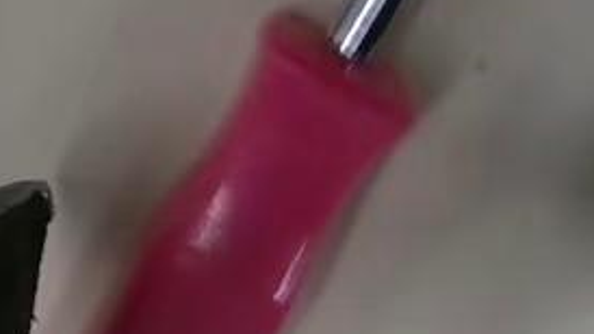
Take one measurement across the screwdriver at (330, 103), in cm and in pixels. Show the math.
Physical span ≈ 1.8 cm
Endpoints: (256, 60), (396, 142)
Span in the image = √((396 − 256)² + (142 − 60)²) = 162 px
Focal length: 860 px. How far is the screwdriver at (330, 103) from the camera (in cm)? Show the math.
Distance from the camera = focal length × physical span / span in the image = 860 × 1.8 / 162 = 9.6 cm
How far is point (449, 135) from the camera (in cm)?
9.8
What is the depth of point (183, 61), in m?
0.10
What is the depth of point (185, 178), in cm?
10.2
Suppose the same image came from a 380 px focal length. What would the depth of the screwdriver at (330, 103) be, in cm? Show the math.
Distance from the camera = focal length × physical span / span in the image = 380 × 1.8 / 162 = 4.2 cm
